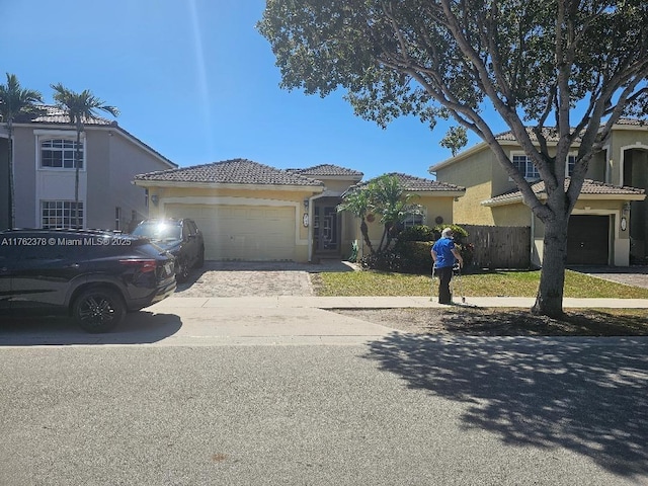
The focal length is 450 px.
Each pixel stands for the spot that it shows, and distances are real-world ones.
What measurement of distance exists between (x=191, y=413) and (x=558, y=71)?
9016 millimetres

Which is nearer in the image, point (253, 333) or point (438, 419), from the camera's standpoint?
point (438, 419)

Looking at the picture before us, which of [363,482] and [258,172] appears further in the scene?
[258,172]

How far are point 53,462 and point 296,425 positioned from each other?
1.84 meters

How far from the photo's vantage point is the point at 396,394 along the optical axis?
4.75m

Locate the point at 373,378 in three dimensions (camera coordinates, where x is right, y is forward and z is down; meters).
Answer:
(0.57, 5.28, 1.57)

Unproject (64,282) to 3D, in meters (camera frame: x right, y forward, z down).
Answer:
(-4.19, 7.32, 0.65)

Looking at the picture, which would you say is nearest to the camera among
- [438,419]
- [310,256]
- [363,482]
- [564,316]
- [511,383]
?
[363,482]

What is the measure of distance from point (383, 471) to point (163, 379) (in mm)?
2936

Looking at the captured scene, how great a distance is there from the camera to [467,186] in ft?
80.8

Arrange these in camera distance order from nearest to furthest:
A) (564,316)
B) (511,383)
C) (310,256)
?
(511,383), (564,316), (310,256)

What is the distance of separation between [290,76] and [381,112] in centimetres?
303

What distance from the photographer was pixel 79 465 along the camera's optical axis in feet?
10.6

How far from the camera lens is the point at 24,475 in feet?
10.2

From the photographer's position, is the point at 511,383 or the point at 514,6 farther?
the point at 514,6

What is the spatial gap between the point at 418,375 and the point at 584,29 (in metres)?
7.21

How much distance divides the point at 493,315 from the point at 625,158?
17.5 m

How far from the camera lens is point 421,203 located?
65.4ft

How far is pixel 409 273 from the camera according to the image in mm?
15484

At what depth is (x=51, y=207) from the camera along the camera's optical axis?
1953cm

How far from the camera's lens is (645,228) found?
69.1 ft

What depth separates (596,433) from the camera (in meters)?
3.83

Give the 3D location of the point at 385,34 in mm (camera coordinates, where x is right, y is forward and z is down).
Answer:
(1342, 9938, -4558)
